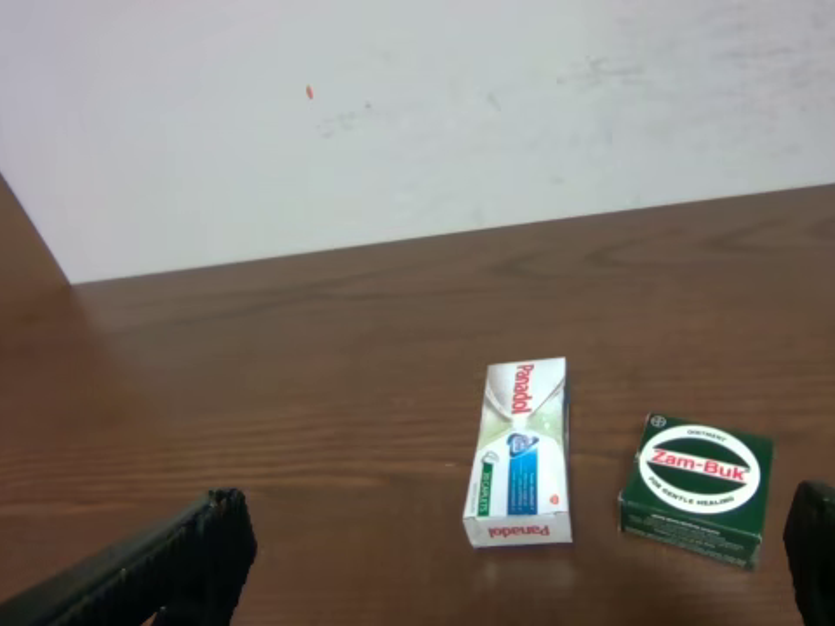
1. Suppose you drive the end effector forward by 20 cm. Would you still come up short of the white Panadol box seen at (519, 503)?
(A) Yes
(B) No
B
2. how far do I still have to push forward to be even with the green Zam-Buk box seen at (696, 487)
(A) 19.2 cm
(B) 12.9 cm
B
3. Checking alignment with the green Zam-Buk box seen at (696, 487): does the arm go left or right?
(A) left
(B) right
B
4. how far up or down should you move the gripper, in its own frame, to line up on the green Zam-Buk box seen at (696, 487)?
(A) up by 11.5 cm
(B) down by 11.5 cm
B
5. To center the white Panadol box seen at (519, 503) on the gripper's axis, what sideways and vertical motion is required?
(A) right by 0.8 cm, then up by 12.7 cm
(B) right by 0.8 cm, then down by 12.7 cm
B
